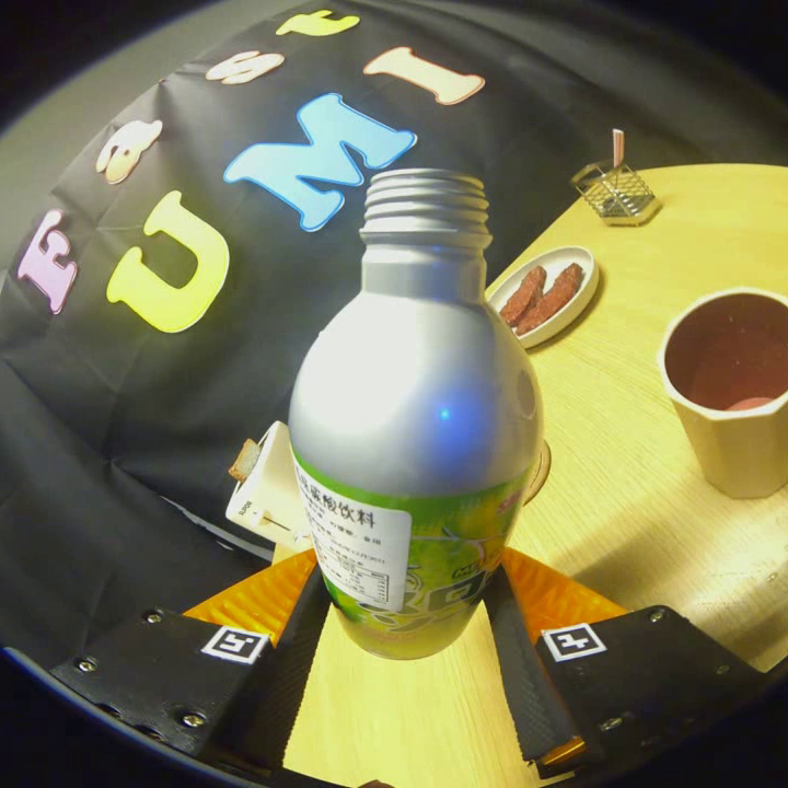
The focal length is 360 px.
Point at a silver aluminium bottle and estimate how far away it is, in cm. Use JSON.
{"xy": [415, 405], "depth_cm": 6.8}
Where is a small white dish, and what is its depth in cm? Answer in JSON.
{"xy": [563, 312], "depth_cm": 39.5}
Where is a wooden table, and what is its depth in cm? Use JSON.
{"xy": [661, 525], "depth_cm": 18.7}
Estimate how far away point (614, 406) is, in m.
0.290
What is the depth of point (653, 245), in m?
0.359
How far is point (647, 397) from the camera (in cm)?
26.5
